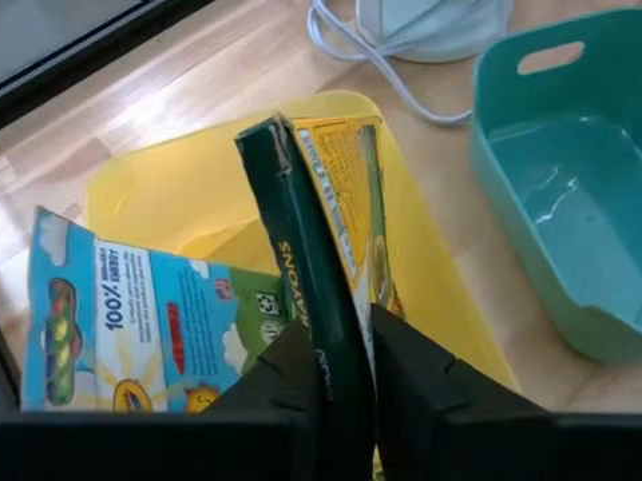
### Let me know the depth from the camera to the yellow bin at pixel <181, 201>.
It's roughly 24.1 centimetres from the lens.

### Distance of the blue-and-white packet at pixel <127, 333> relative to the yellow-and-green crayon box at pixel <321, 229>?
I'd say 9.1 centimetres.

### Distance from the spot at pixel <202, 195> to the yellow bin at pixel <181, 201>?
Looks like 1.2 centimetres.

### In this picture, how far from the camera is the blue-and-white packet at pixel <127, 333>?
13.3 centimetres from the camera.

